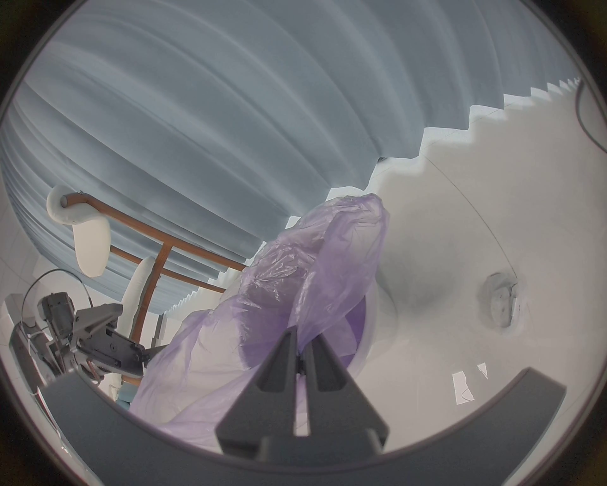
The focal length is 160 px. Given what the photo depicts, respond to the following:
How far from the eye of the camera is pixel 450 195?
0.31 m

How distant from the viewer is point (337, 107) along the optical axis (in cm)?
31.1

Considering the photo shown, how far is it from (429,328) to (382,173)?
0.46m

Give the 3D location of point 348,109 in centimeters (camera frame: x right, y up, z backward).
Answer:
(11.4, 33.2, -32.7)

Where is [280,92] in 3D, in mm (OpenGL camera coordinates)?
(-47, 318, -268)

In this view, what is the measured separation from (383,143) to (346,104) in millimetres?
161

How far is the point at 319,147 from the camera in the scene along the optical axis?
15.55 inches

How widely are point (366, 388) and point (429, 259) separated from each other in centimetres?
30.1

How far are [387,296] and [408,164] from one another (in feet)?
1.33

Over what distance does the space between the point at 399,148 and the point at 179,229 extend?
798 millimetres

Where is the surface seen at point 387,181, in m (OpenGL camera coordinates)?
(0.264, 0.193, -0.457)

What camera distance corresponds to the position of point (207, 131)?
11.74 inches

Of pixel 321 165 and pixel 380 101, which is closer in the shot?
pixel 380 101

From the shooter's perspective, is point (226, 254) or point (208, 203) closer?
point (208, 203)

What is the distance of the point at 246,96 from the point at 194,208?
0.41m

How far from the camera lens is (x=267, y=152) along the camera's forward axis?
1.300 ft

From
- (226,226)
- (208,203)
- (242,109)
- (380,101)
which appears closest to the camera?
(380,101)

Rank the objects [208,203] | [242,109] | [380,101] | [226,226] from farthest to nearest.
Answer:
[226,226], [208,203], [242,109], [380,101]

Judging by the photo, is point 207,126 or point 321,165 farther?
point 321,165

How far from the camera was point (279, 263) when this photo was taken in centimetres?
23.0

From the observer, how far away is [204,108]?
0.27 m

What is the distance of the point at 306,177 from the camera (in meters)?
0.49

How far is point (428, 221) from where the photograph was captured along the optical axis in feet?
1.08
